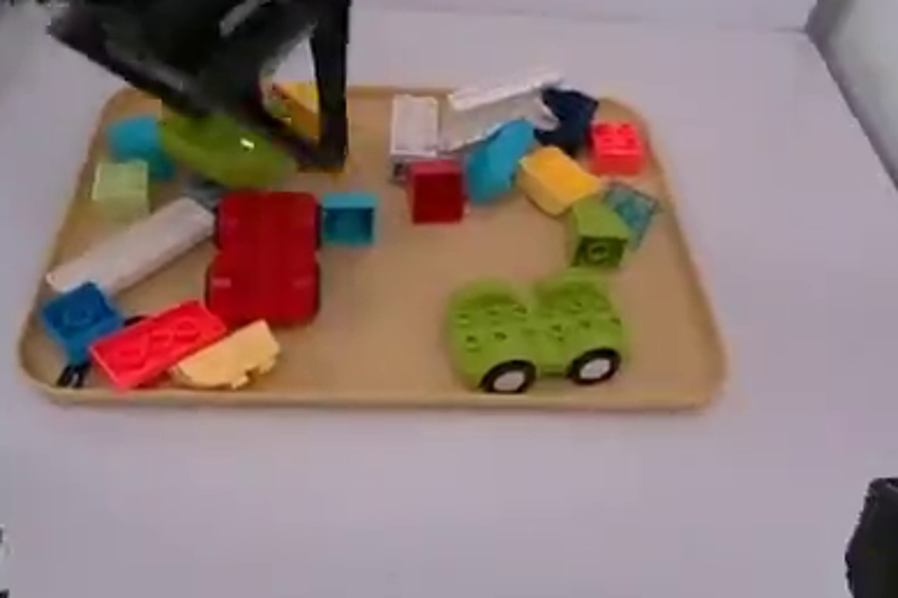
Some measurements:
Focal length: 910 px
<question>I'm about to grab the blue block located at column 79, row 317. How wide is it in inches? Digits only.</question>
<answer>1.2</answer>
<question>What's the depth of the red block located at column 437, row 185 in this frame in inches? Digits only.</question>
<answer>22.1</answer>
